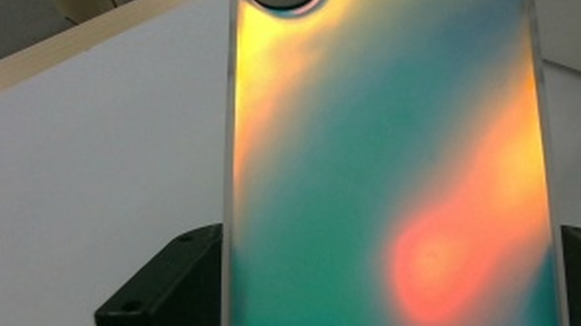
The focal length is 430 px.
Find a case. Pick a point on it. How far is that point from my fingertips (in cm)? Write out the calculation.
Where the fingertips would meet: at (394, 244), depth ≈ 11.2 cm
Case: at (382, 228), depth ≈ 8.0 cm
Forward = object depth - fingertip depth = 8.0 - 11.2 = -3.2 cm
Right of the fingertips ≈ -0.5 cm
Down from the fingertips ≈ -0.5 cm
Total distance = √(forward² + right² + down²) = √((-3.2)² + (-0.5)² + (-0.5)²) = 3.3 cm
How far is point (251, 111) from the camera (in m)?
0.083
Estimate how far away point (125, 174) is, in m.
0.254
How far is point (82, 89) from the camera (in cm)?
30.9
